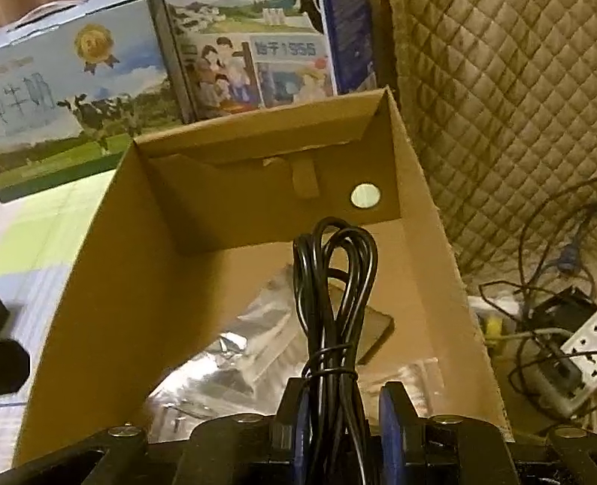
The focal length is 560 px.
**Question:** The spot at (299, 343): less than 20 inches from camera?
**Answer:** yep

**Question:** For the log: distance between the spot at (95, 256) and the spot at (381, 358)? Answer in inches. Reply in plain English.
**Answer:** Straight-line distance, the spot at (95, 256) to the spot at (381, 358): 8.3 inches.

**Question:** whats closer to the camera the spot at (496, 144) or the spot at (95, 256)
Answer in a sentence.
**Answer:** Looking at the spot at (496, 144) and the spot at (95, 256), the camera sits closer to the spot at (95, 256).

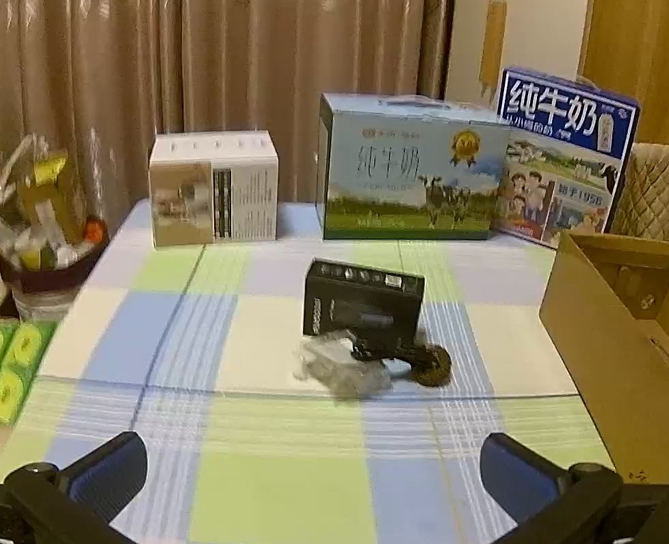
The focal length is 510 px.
**Question:** The spot at (555, 165): less than 69 inches from camera?
**Answer:** yep

**Question:** For the log: distance between the spot at (390, 424) and the spot at (164, 56)? Answer in inches. Reply in plain English.
**Answer:** Straight-line distance, the spot at (390, 424) to the spot at (164, 56): 54.7 inches.

**Question:** whats closer to the camera the spot at (164, 56) or the spot at (16, 280)
Answer in a sentence.
**Answer:** Looking at the spot at (164, 56) and the spot at (16, 280), the camera sits closer to the spot at (16, 280).

